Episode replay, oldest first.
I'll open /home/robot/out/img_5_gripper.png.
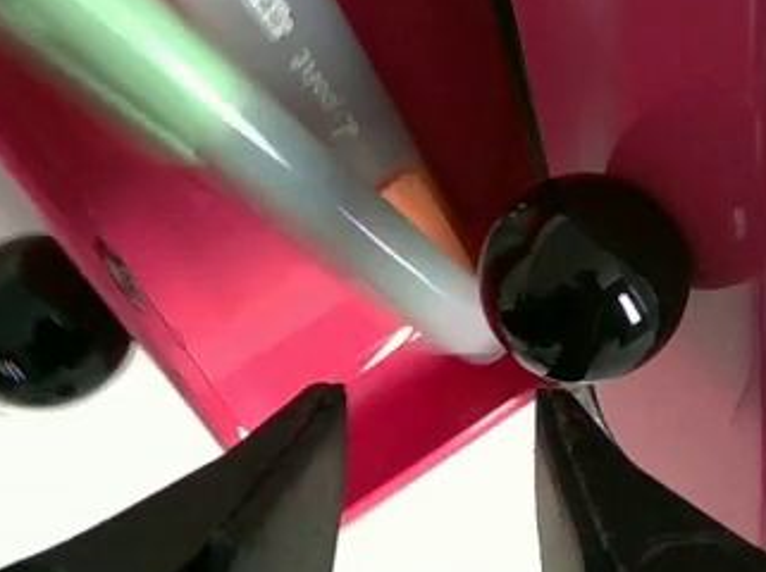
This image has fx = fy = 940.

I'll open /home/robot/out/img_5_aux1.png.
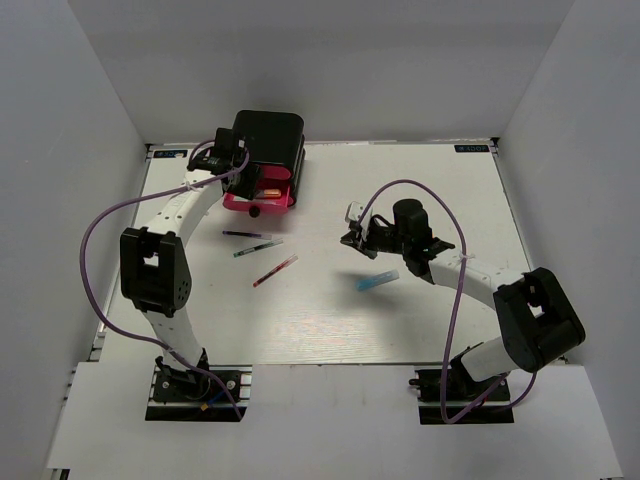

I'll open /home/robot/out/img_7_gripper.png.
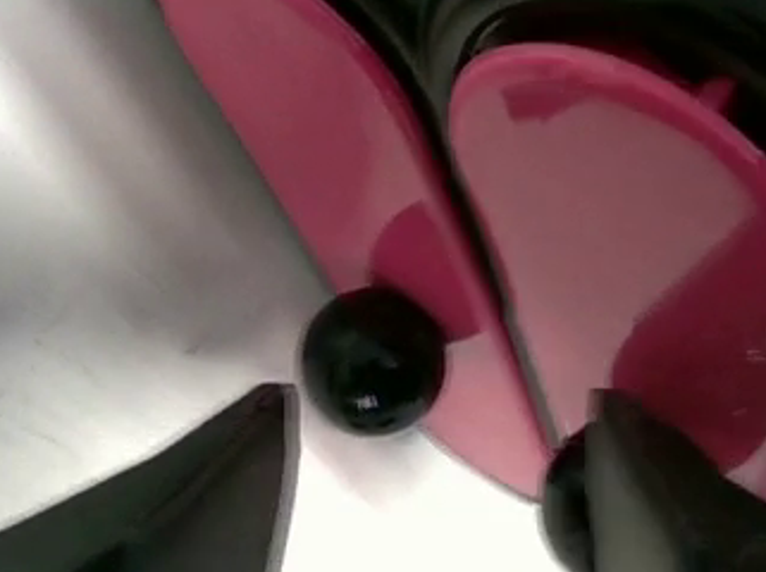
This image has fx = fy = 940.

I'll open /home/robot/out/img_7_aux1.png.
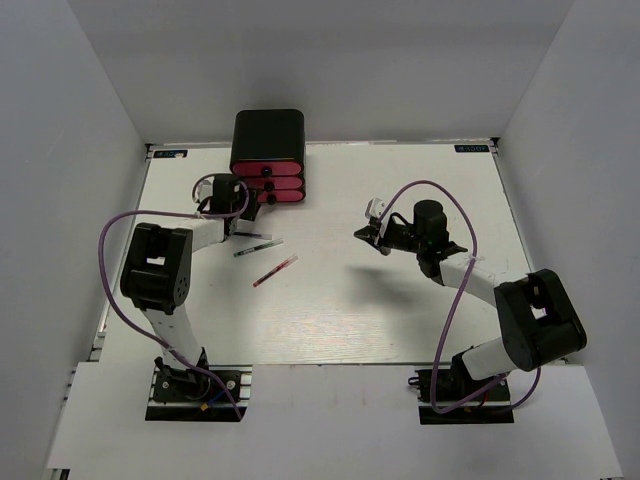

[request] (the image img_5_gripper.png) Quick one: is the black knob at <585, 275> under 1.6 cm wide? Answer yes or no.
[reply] No.
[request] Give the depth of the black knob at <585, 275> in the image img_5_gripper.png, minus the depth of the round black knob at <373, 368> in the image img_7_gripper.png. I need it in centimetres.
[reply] -5 cm.
